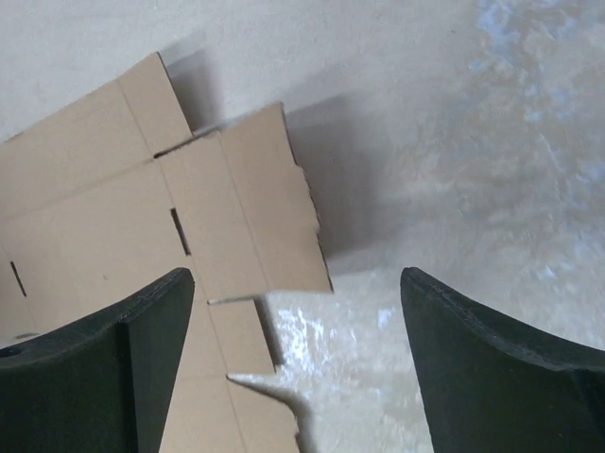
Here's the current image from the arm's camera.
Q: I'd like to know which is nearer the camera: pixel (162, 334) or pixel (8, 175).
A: pixel (162, 334)
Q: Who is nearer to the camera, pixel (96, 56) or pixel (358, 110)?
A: pixel (358, 110)
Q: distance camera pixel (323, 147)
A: 0.205 metres
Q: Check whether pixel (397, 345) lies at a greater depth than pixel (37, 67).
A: no
